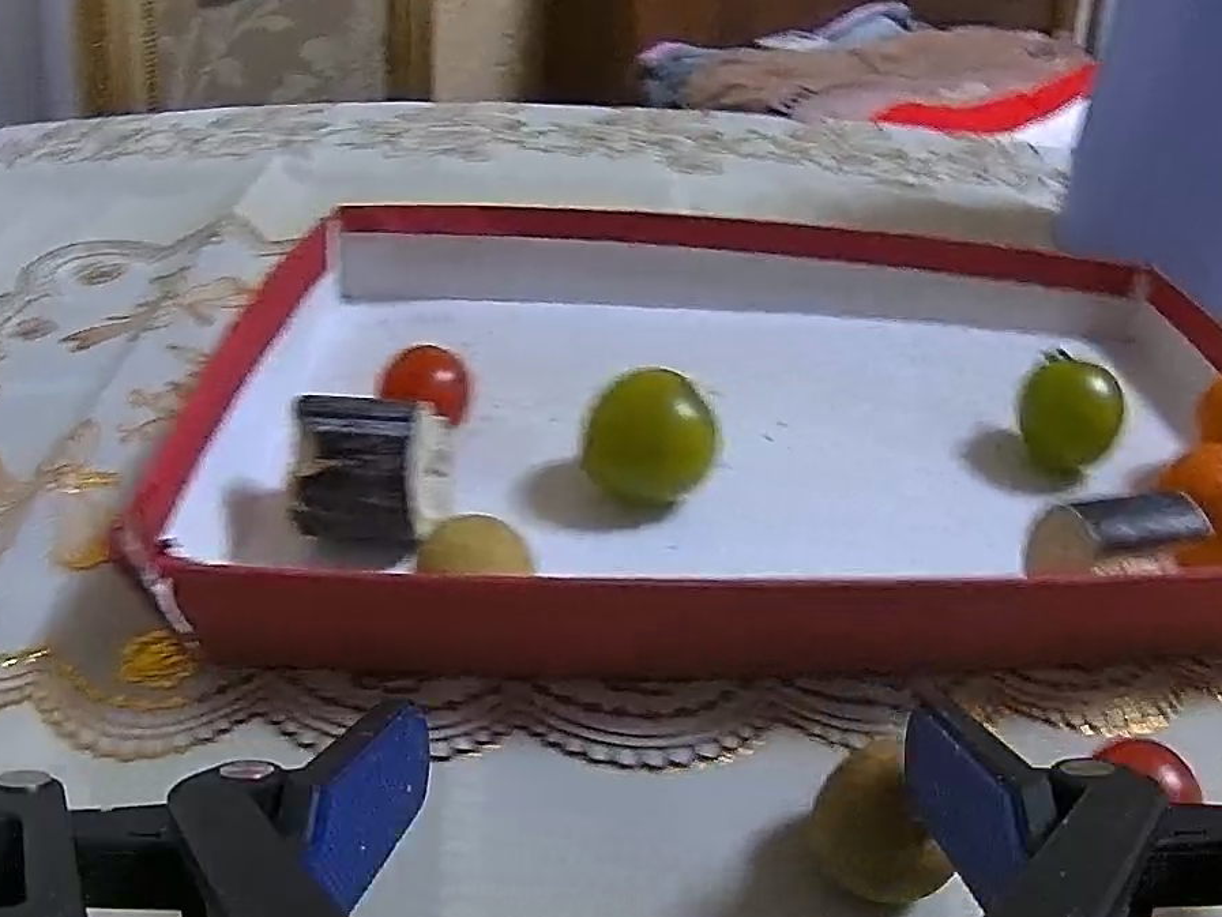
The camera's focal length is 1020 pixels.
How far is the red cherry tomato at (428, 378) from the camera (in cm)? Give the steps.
Real span ≈ 2.3 cm
Endpoints: (389, 364), (469, 394)
Span in the image = √((469 - 389)² + (394 - 364)²) = 85 px
Distance from the camera = focal length · real span / span in the image = 1020 · 2.3 / 85 = 27.6 cm
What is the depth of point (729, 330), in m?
0.35
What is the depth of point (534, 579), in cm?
18.3
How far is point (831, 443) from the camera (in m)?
0.30
